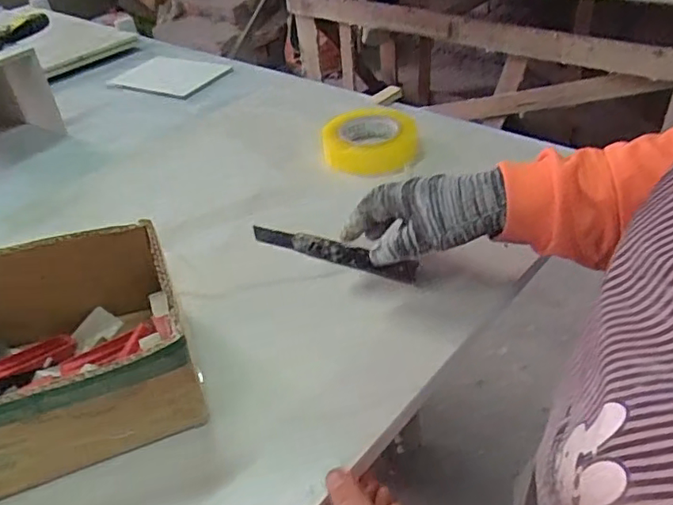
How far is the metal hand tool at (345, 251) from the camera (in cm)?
61.1
